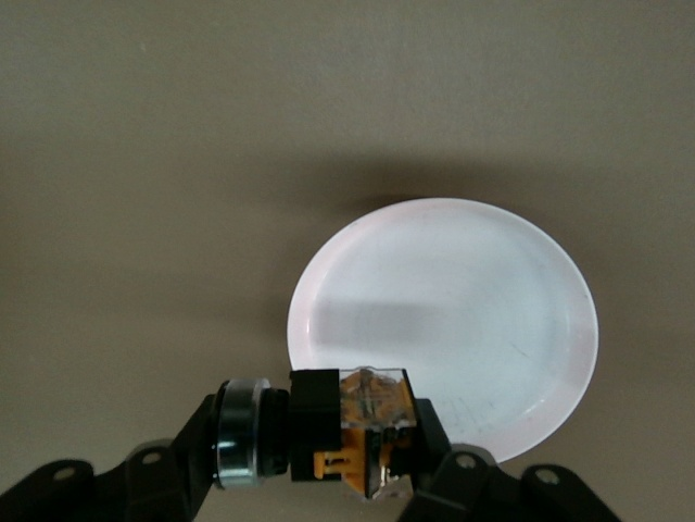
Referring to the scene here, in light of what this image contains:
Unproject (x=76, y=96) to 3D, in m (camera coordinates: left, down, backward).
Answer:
(0.173, -0.105, -0.263)

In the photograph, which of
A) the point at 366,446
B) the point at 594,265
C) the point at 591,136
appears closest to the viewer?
the point at 366,446

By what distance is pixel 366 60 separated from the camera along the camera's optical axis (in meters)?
0.23

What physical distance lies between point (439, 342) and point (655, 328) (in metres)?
0.13

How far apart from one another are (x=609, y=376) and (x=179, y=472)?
0.863 feet

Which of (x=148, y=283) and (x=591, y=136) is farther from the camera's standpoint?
(x=148, y=283)

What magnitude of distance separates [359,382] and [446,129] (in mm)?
156

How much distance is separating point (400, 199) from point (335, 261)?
2.17 inches

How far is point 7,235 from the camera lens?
0.993 ft

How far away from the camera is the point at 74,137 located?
271 millimetres

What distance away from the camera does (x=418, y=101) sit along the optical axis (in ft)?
0.77

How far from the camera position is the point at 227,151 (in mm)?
259

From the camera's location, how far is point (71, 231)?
293mm

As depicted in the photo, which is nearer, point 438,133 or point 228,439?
point 228,439

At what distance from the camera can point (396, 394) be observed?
140 millimetres

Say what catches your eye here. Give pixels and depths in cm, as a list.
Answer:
- orange switch [352,434]: 12.6 cm

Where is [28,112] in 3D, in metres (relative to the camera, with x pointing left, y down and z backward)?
(0.209, -0.098, -0.271)

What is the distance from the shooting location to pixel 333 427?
0.415 feet
